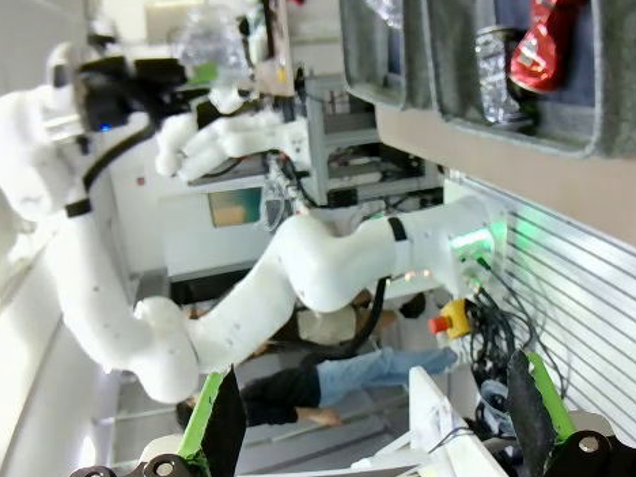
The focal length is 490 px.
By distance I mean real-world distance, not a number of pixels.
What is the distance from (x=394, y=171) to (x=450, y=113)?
217.3cm

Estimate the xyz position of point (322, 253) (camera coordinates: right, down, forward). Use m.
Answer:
(0.007, 0.024, 0.801)

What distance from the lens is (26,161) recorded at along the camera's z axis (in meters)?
0.55

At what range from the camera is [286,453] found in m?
4.02

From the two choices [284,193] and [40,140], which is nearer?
[40,140]

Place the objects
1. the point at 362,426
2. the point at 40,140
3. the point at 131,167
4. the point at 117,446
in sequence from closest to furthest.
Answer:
1. the point at 40,140
2. the point at 117,446
3. the point at 362,426
4. the point at 131,167

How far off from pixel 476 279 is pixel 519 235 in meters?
0.14

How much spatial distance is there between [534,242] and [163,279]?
5.03 metres

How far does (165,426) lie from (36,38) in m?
3.34

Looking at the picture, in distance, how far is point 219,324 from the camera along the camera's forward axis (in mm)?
856

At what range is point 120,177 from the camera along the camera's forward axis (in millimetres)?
5105

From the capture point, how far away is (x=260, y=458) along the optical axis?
13.011 feet

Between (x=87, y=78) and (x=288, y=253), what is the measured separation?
0.44 m

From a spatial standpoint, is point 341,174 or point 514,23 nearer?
point 514,23

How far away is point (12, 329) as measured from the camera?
98.49 inches

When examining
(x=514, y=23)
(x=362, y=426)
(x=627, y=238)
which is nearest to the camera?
(x=627, y=238)

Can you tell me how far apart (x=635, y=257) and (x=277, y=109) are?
2316 mm

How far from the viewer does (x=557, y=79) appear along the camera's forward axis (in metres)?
0.43

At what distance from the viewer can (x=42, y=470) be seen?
2406 millimetres

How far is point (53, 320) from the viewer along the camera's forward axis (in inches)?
122.98

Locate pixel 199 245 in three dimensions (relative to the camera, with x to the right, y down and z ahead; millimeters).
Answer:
(-1280, 71, 5254)

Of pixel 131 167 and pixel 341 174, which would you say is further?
pixel 131 167

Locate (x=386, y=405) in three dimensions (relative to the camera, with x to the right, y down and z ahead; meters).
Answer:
(0.591, 1.477, 4.201)
